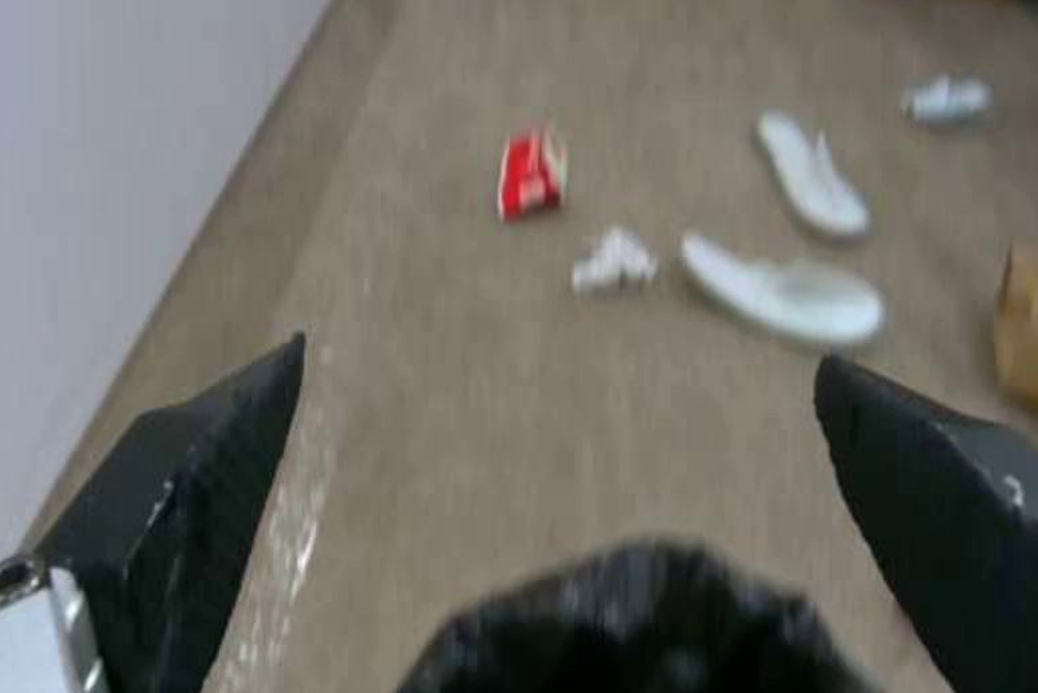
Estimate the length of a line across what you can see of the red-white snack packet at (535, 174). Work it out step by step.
True size ~ 9.8 cm
Edge pixels: (500, 174), (566, 174)
Size in pixels = 566 - 500 = 66 px
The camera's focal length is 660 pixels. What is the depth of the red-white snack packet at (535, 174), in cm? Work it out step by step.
Distance = focal length * true size / size in pixels = 660 * 9.8 / 66 = 98.0 cm
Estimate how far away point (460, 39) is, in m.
1.283
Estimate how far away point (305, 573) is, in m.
0.624
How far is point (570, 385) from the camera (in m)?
0.773
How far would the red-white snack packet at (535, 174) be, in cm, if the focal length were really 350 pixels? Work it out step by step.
Distance = focal length * true size / size in pixels = 350 * 9.8 / 66 = 52.0 cm
